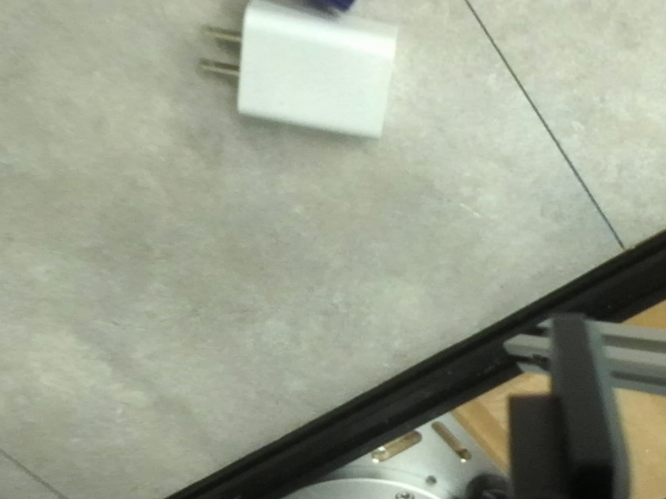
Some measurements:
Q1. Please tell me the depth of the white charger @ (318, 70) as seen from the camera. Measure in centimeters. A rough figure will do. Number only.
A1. 34

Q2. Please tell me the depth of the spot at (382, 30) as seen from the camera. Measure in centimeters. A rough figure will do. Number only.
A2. 34

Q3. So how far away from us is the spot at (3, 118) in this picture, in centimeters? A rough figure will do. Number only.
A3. 39

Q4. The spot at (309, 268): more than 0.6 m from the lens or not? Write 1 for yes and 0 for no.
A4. 0

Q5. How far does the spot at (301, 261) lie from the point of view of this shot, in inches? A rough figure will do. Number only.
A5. 16

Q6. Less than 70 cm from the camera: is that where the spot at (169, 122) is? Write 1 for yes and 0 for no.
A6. 1

